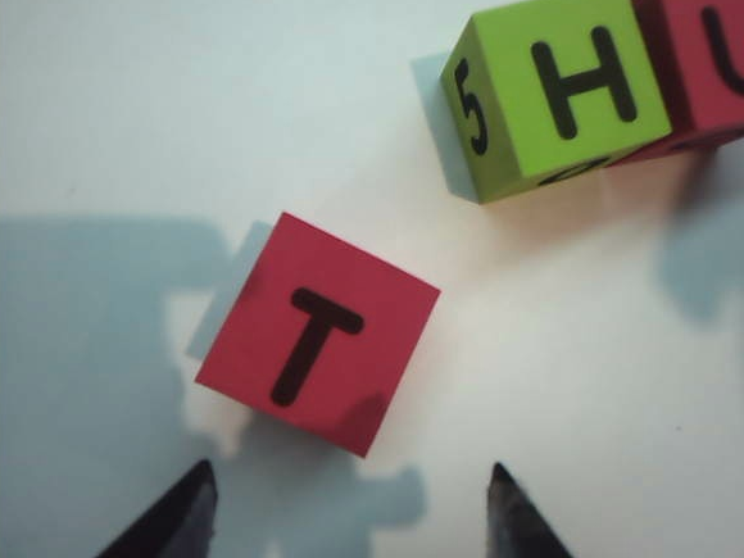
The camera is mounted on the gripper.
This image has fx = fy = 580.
**Question:** A puck slides from the lime green block near (548,80) horizontally toward the right border of the image. Will it go over the image's central vertical line?
**Answer:** no

**Question:** Suppose the lime green block near (548,80) is moved to where the red block near (314,343) now sits. Which way does it go in the image, left or right?
**Answer:** left

